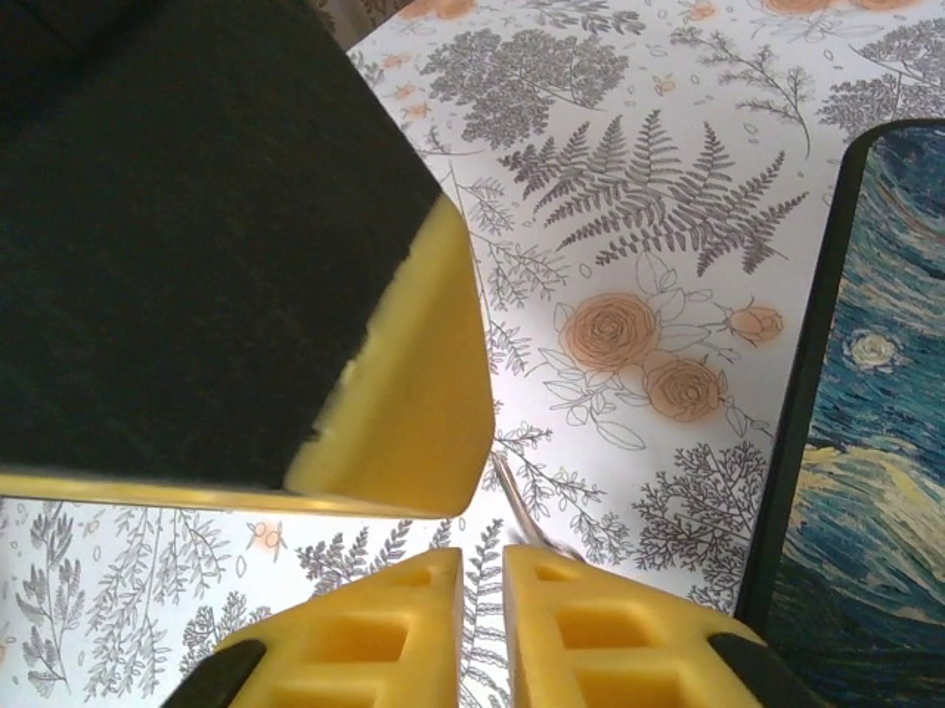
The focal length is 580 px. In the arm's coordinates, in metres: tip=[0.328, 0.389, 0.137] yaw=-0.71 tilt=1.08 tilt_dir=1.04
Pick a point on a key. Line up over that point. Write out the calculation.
Key: at (514, 503)
Where the gripper would land: (484, 573)
Offset right in the picture ≈ -0.025 m (measured in the arm's xy plane; from this camera angle, the point appears right of the landing spot)
Offset up in the picture ≈ 0.056 m
Picture right, in the arm's axes = (cos(yaw), sin(yaw)) = (cos(-0.71), sin(-0.71)) = (0.758, -0.652)
Picture up, in the arm's axes = (-sin(yaw), cos(yaw)) = (0.652, 0.758)
Move = offset right × picture right + offset up × picture up = -0.025 × (0.758, -0.652) + 0.056 × (0.652, 0.758) = (0.018, 0.059) m
New position = tip + move = (0.328, 0.389) + (0.018, 0.059) = (0.346, 0.448) m
Distance to move = √(0.018² + 0.059²) = 0.062 m
Lined up to begin with (within 0.02 m)? 0.062 ≥ 0.02, so no
